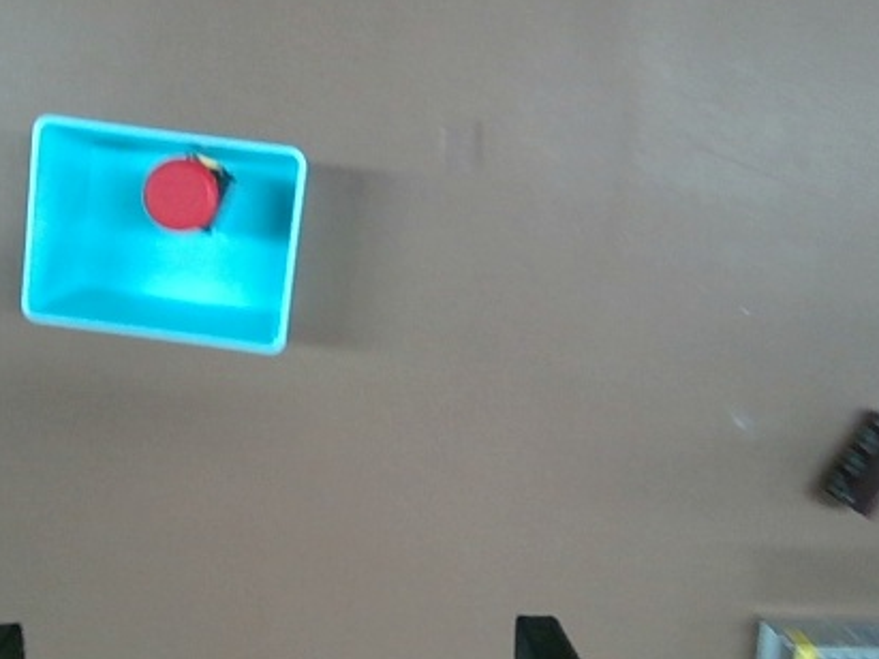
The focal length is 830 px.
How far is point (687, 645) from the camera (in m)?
0.546
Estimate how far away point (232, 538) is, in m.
0.542
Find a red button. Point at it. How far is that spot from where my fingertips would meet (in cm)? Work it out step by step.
Where the fingertips would meet: at (275, 639), depth ~ 16.4 cm
Red button: at (180, 187), depth ~ 42.3 cm
Forward = object depth - fingertip depth = 42.3 - 16.4 = 25.9 cm
Right of the fingertips ~ -6.4 cm
Down from the fingertips ~ -13.3 cm
Straight-line distance = sqrt(forward**2 + right**2 + down**2) = sqrt(25.9**2 + (-6.4)**2 + (-13.3)**2) = 29.8 cm
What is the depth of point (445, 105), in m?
0.489
